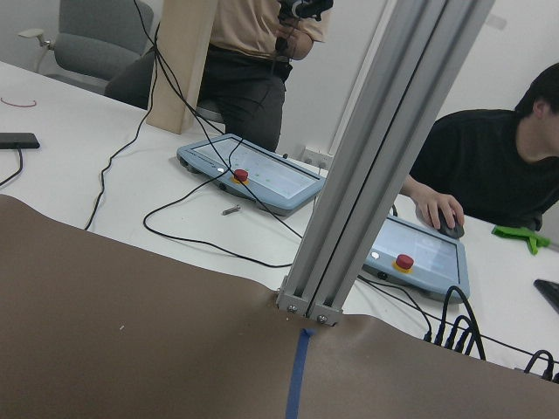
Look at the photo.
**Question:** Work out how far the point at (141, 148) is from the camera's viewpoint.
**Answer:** 0.910 m

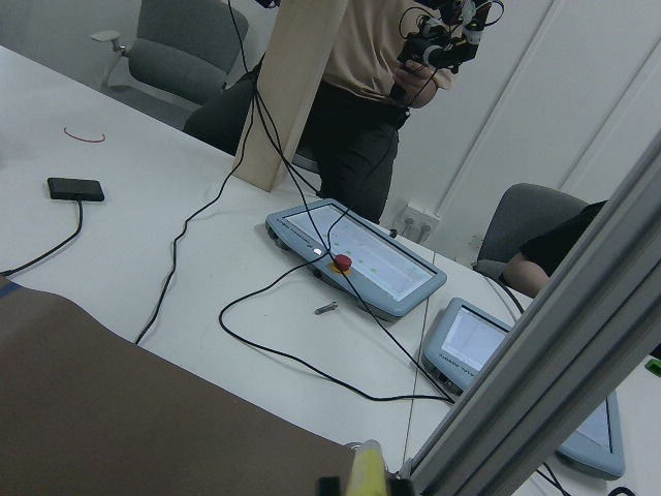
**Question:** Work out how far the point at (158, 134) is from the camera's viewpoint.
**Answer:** 1.038 m

